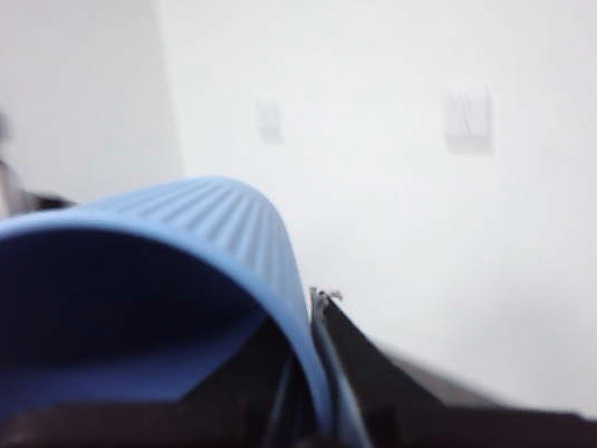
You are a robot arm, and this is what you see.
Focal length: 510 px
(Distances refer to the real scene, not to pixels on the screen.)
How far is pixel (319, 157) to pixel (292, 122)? ~10.4 centimetres
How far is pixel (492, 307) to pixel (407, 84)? ~43.0 centimetres
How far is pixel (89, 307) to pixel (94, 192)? ~108.2 centimetres
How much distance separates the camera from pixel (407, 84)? ~89.5 centimetres
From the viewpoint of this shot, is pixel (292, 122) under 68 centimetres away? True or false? false
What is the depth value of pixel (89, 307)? ~16.0 centimetres
